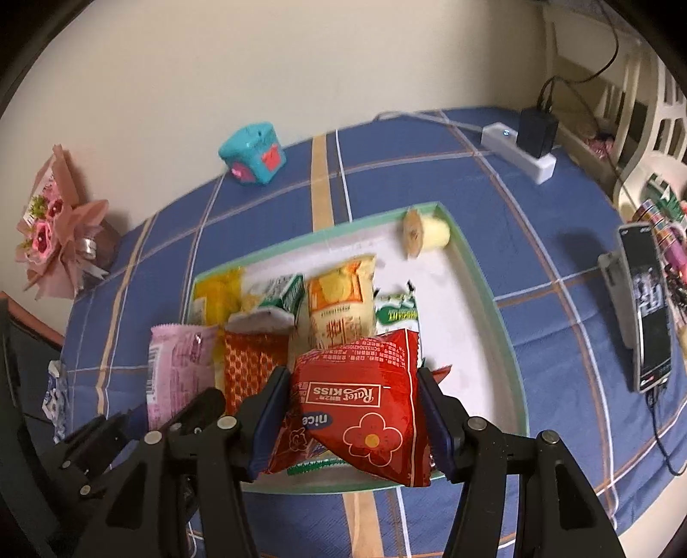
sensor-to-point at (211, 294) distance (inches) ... 9.3
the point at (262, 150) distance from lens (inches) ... 13.4
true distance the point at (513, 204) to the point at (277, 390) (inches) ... 12.3
